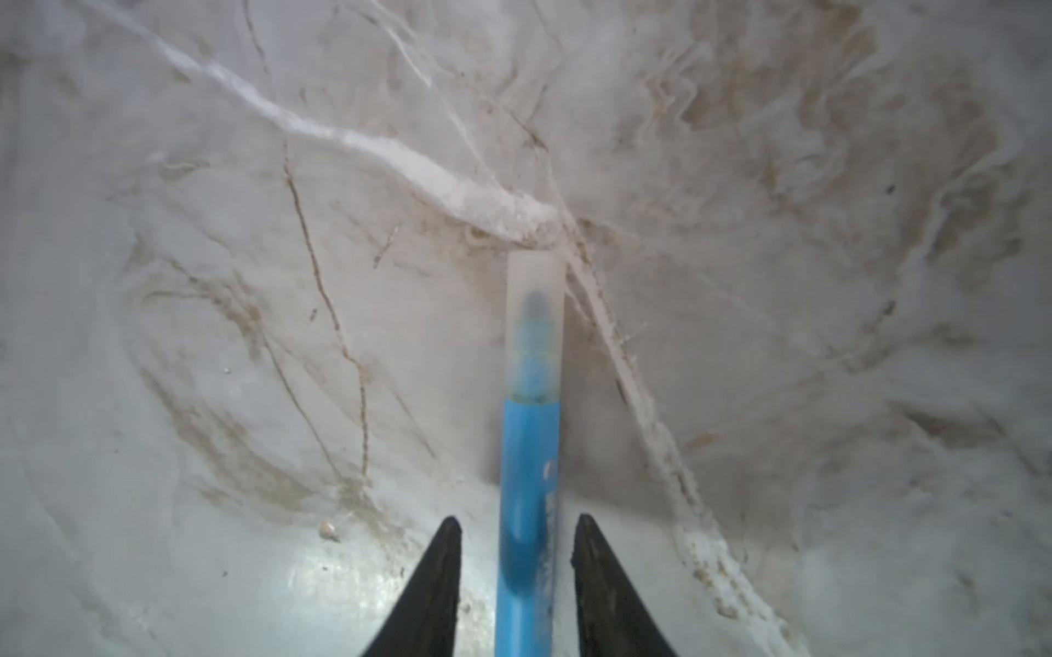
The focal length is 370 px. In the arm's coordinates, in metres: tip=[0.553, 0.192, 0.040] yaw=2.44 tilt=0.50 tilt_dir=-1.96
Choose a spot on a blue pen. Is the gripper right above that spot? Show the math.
Blue pen: at (531, 338)
Where the gripper would land: (515, 530)
Error right in the picture ≈ 0.004 m
Error up in the picture ≈ 0.047 m
Picture right, in the arm's axes = (cos(yaw), sin(yaw)) = (cos(2.44), sin(2.44)) = (-0.764, 0.645)
Picture up, in the arm's axes = (-sin(yaw), cos(yaw)) = (-0.645, -0.764)
Move = error right · picture right + error up · picture up = 0.004 · (-0.764, 0.645) + 0.047 · (-0.645, -0.764) = (-0.033, -0.033) m
New position = tip + move = (0.553, 0.192) + (-0.033, -0.033) = (0.520, 0.159) m
Distance to move = √((-0.033)² + (-0.033)²) = 0.047 m
Lined up (within 0.02 m)? 0.047 ≥ 0.02, so no
